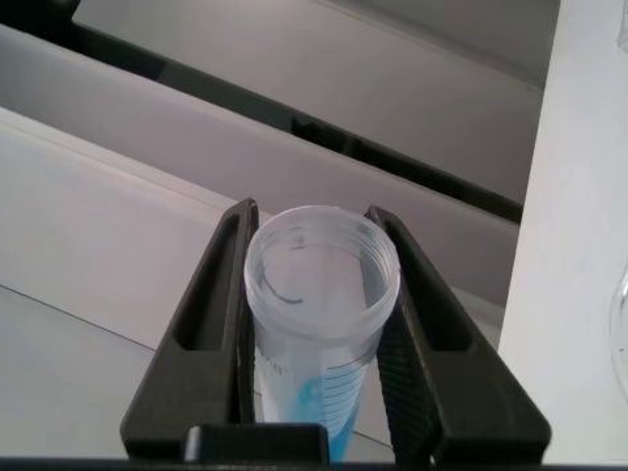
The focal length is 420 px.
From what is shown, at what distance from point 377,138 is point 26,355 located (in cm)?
119.6

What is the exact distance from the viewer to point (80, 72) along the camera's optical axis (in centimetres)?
97.3

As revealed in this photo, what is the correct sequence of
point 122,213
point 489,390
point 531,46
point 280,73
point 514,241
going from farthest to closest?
point 531,46 > point 280,73 > point 514,241 > point 122,213 > point 489,390

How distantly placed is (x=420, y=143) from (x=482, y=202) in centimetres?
30.8

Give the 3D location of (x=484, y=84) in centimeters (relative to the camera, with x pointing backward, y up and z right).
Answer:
(-150.9, 51.7, 57.9)

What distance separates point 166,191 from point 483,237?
732 mm

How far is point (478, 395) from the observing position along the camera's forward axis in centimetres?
7.2

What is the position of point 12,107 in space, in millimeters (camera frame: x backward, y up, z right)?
(-1024, 336, -791)

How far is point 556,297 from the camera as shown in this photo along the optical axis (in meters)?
0.297

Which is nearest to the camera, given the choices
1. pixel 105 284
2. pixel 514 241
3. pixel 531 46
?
pixel 105 284

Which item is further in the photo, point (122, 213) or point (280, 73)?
point (280, 73)

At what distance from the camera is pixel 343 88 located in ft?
4.711

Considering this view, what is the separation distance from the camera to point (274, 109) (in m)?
1.435

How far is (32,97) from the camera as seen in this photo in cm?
101.0

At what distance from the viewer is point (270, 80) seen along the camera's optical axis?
55.28 inches

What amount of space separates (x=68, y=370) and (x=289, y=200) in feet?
2.217

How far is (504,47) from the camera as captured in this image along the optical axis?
1882 mm

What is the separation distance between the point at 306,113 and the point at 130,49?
673 mm

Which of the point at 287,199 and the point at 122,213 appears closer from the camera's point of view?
the point at 122,213

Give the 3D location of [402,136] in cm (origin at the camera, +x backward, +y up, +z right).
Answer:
(-145.4, 33.1, 29.1)

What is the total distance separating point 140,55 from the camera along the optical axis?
4.672ft

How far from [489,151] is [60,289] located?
1379 millimetres
